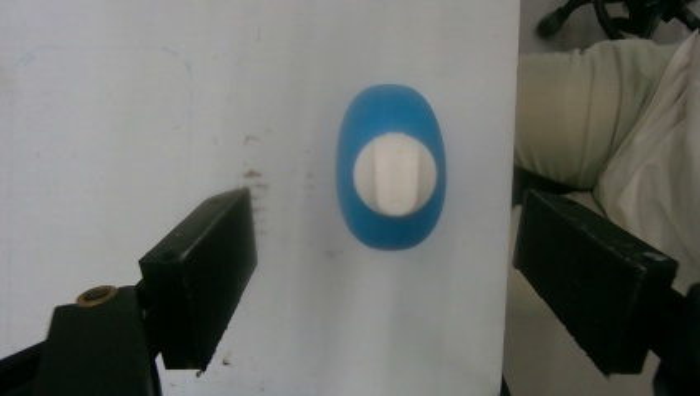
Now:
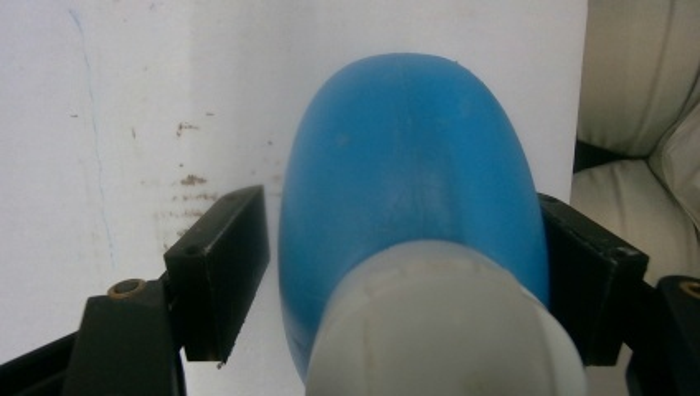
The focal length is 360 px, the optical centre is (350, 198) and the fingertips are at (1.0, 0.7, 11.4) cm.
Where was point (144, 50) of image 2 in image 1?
[229, 87]
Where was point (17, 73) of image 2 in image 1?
[143, 100]
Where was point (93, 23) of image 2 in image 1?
[199, 71]
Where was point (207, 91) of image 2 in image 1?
[267, 114]
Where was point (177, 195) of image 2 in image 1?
[239, 183]
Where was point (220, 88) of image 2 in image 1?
[276, 113]
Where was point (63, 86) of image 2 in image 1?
[172, 109]
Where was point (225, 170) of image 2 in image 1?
[274, 168]
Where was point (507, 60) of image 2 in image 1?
[465, 103]
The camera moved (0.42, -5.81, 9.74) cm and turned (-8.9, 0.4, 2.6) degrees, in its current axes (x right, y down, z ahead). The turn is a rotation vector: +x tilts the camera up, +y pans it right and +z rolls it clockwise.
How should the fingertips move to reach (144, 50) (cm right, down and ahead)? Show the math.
In image 1: (229, 87)
Lens distortion: small
Without the rotation = (229, 87) rotated by (8.9, -0.4, -2.6) degrees = (212, 28)
Shift in x = 212 - 144 = 68 px
Pixels from centre = 212 - 350 = -138 px
Depth = (focal length * move right - pixels from centre * move ahead) / shift = (360 * 0.42 - (-138) * 9.74) / 68 = (151.2 - (-1344.12)) / 68 = 1495.32 / 68 = 22.0 cm
Right of the camera: about -12.8 cm
Down from the camera: about -9.1 cm
From the fingertips = (right, down, depth) - fingertips = (-12.8, -9.1, 22.0) - (1.0, 0.7, 11.4) = (-13.8, -9.8, 10.6) cm
Is that point where the fingertips would close? no
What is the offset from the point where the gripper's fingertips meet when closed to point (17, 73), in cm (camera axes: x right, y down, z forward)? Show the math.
In image 1: (143, 100)
Lens distortion: small
Without the rotation = (143, 100) rotated by (8.9, -0.4, -2.6) degrees = (122, 47)
Shift in x = 122 - 17 = 105 px
Pixels from centre = 122 - 350 = -228 px
Depth = (focal length * move right - pixels from centre * move ahead) / shift = (360 * 0.42 - (-228) * 9.74) / 105 = (151.2 - (-2220.72)) / 105 = 2371.92 / 105 = 22.6 cm
Right of the camera: about -21.1 cm
Down from the camera: about -7.9 cm
From the fingertips = (right, down, depth) - fingertips = (-21.1, -7.9, 22.6) - (1.0, 0.7, 11.4) = (-22.1, -8.6, 11.2) cm
Is that point where the fingertips would close? no
